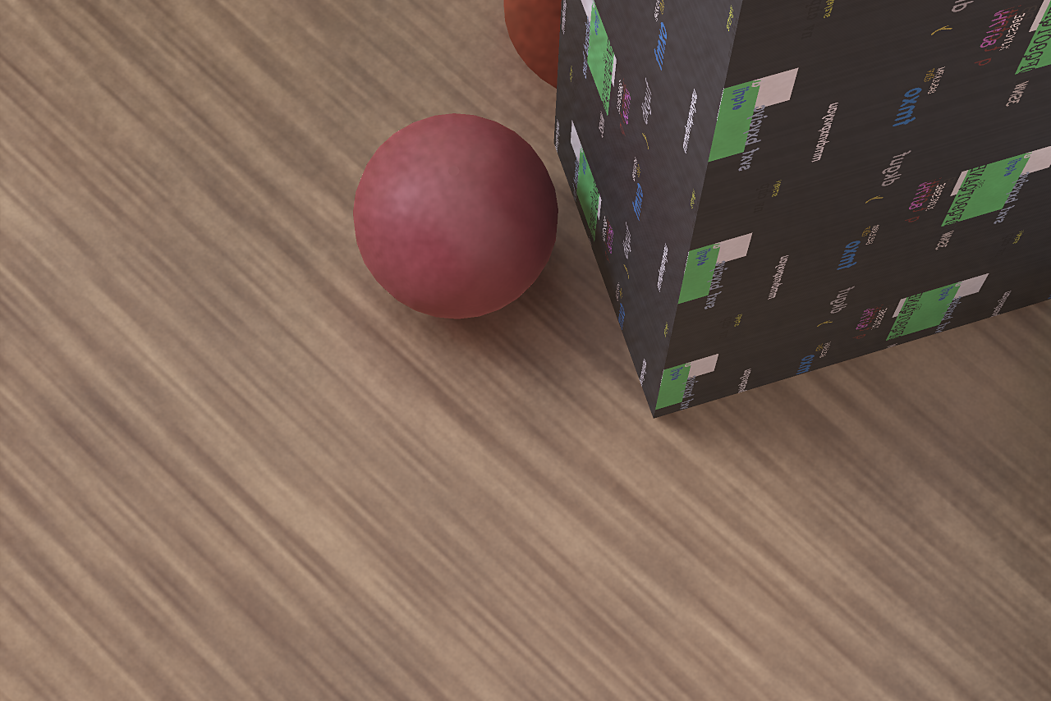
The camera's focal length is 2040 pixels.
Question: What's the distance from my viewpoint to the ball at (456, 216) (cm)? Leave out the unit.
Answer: 37.6

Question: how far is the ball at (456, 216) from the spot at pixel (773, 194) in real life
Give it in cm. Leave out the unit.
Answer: 8.0

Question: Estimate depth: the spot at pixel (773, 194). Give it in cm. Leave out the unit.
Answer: 31.5

